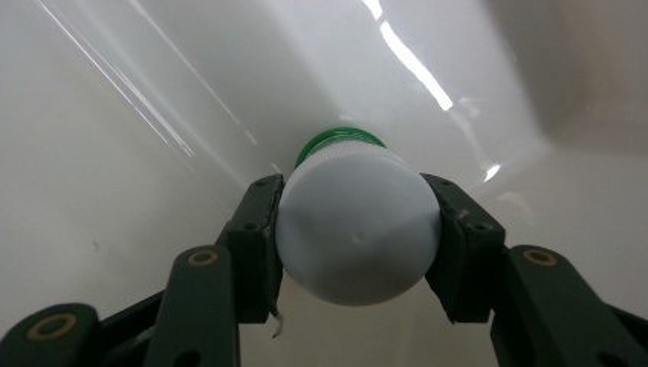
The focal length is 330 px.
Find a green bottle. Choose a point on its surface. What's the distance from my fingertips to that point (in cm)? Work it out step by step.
Where the fingertips would meet: at (349, 202), depth ≈ 11.2 cm
Green bottle: at (355, 228), depth ≈ 8.1 cm
Ahead = object depth - fingertip depth = 8.1 - 11.2 = -3.1 cm
Right of the fingertips ≈ -0.1 cm
Down from the fingertips ≈ 0.4 cm
Straight-line distance = sqrt(ahead^2 + right^2 + down^2) = sqrt((-3.1)^2 + (-0.1)^2 + 0.4^2) = 3.1 cm
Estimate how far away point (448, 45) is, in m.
0.125
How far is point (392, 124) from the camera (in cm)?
13.4
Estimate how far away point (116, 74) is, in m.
0.123
